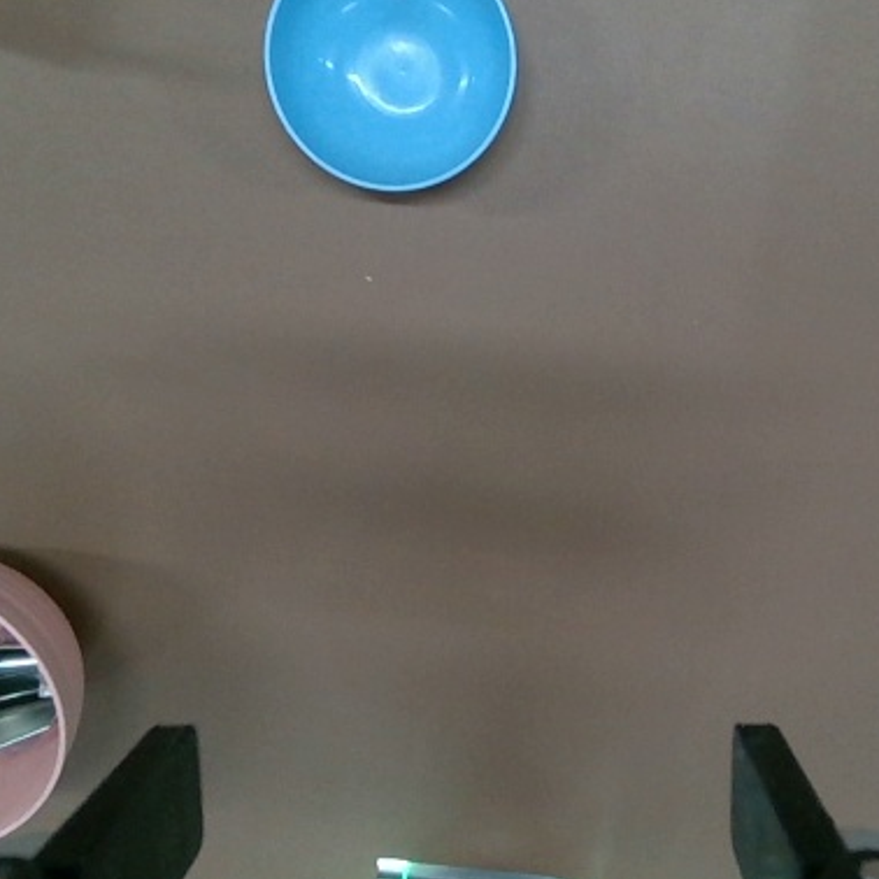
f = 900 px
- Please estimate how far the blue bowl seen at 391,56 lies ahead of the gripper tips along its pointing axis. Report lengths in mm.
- Roughly 370mm
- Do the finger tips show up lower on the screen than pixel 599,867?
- No
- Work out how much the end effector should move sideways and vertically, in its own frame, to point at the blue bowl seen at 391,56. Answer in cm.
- 6.7cm left; 22.8cm up
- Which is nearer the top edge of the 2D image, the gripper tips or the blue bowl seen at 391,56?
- The blue bowl seen at 391,56
